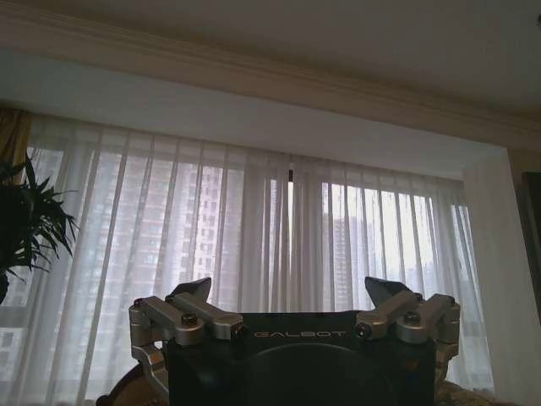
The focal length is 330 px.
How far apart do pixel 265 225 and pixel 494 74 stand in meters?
1.845

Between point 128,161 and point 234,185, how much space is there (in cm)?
83.2

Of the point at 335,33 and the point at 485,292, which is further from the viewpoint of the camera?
the point at 485,292

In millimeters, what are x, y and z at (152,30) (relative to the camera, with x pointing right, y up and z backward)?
(-652, 965, -1817)

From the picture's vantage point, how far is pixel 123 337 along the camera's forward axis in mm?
2123

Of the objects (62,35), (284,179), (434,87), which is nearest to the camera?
(62,35)

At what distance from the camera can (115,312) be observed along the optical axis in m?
2.229

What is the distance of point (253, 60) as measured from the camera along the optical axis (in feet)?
6.451

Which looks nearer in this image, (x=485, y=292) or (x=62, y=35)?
(x=62, y=35)

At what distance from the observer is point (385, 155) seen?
2684mm

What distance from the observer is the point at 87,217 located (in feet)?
7.715

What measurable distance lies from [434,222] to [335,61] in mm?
1968

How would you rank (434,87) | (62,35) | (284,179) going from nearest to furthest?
(62,35) → (434,87) → (284,179)

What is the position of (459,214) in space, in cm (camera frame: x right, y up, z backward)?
(185.9, -7.5, -327.8)

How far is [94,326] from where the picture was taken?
2174 millimetres

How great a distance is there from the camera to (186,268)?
243.5 centimetres

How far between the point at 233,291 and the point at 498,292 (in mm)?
1897

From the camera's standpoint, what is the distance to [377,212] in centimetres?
304.3

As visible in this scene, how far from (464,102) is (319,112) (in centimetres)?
108.5

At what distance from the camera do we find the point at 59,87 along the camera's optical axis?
1971 millimetres

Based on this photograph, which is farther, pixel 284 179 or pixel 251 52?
pixel 284 179

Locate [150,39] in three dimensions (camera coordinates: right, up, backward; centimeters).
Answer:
(-66.5, 92.4, -182.7)

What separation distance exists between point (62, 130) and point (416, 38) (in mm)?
2451
